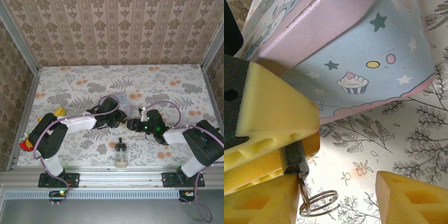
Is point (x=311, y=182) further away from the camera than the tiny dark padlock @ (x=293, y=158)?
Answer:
Yes.
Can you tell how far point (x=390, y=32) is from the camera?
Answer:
2.9 in.
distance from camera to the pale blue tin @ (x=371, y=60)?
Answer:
3.3 in.
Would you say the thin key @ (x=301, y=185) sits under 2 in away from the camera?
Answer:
No.
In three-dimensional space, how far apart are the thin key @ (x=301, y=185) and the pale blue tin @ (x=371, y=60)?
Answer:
2.7 in.
